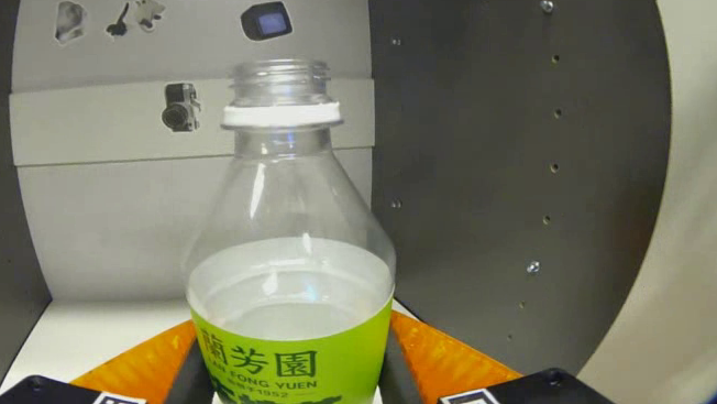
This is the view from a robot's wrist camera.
> Compute the depth difference, the spot at pixel [179, 178] minus the spot at pixel [582, 181]. (in m) Format: JSON
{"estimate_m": 0.117}
> closest to cam between the bottle at [289, 305] and the spot at pixel [84, 235]? Format: JSON
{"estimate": "bottle at [289, 305]"}
> Which one is less deep in the scene, the spot at pixel [489, 379] or the spot at pixel [280, 25]? Format: JSON
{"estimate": "spot at pixel [489, 379]"}
> Depth estimate for the spot at pixel [366, 292], please. (in m) Format: JSON
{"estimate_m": 0.097}
> Can you tell how far the spot at pixel [545, 280] is from the camera in m? Format: JSON
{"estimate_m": 0.177}
> I need the actual distance from the bottle at [289, 305] to the spot at pixel [545, 280], not the on-screen one. (in m) Format: JSON
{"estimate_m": 0.156}
